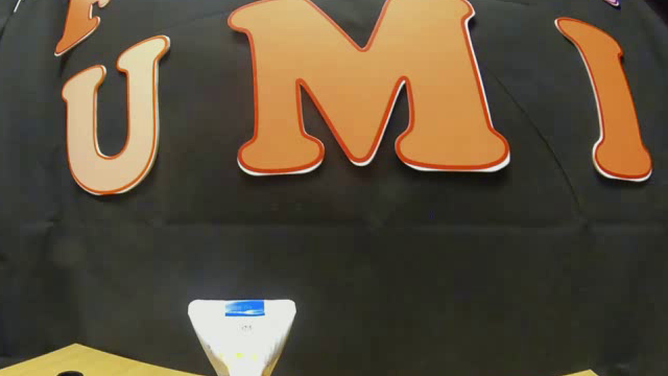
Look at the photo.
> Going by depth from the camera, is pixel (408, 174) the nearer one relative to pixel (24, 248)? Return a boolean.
True
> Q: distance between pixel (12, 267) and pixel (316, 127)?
71.6 centimeters.
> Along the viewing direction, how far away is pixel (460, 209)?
39.9 centimeters.
